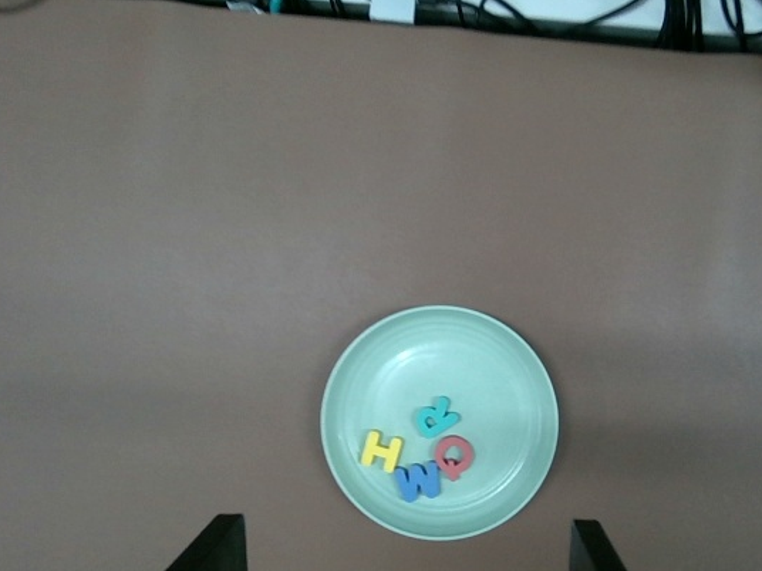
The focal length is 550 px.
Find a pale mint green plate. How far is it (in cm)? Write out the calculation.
Location: (425, 354)
Endpoints: (322, 422), (557, 422)
Size in the image = 557 - 322 = 235 px
Physical size ≈ 19.8 cm
Distance = focal length × physical size / size in the image = 550 × 19.8 / 235 = 46.3 cm
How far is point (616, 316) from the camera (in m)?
0.48
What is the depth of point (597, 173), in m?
0.48
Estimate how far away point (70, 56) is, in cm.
48.4
